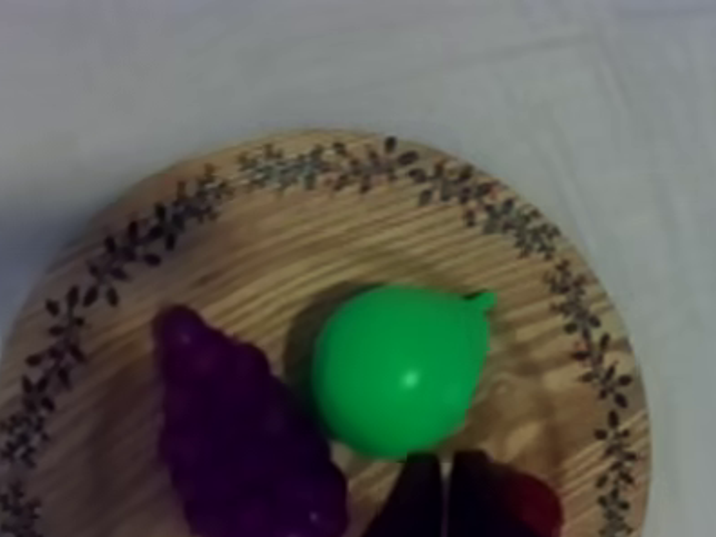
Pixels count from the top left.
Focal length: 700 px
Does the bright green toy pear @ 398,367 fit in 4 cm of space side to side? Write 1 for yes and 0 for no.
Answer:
0
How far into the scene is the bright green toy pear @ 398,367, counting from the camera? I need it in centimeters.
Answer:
About 26.9 cm.
